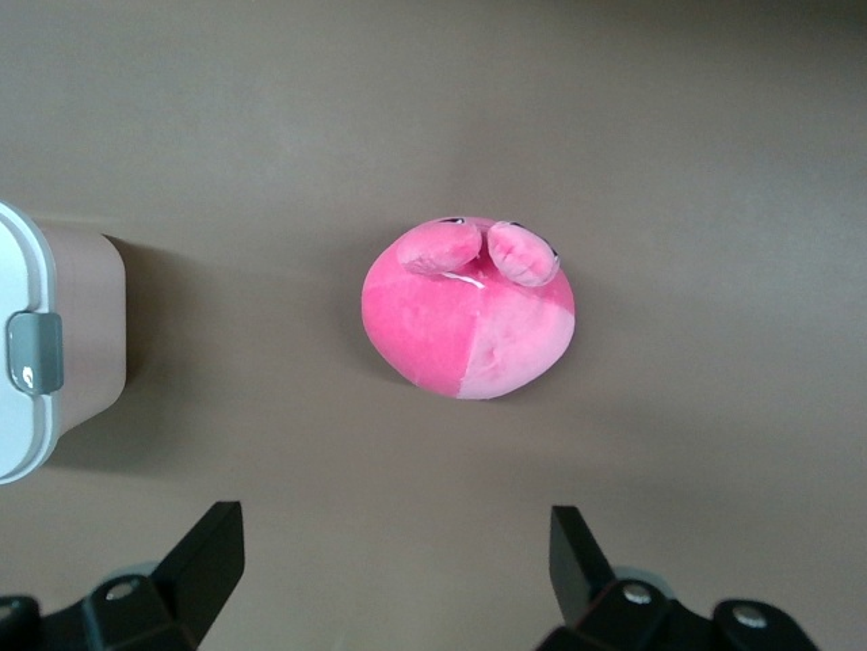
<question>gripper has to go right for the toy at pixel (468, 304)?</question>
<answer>Yes.</answer>
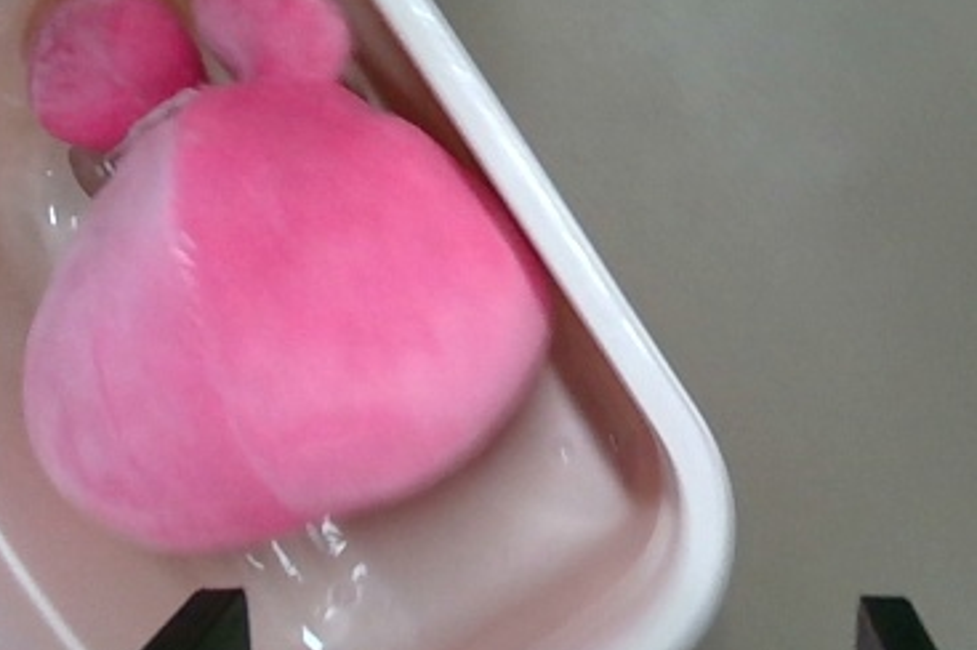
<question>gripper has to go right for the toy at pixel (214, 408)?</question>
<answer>No.</answer>
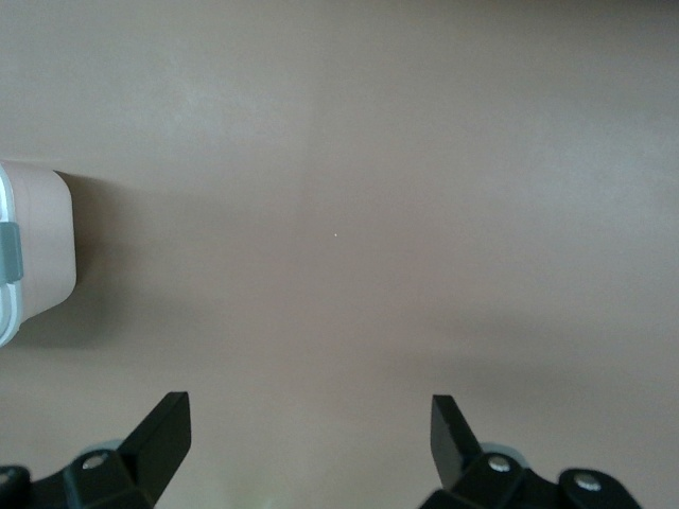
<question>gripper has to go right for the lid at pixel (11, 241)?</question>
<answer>No.</answer>
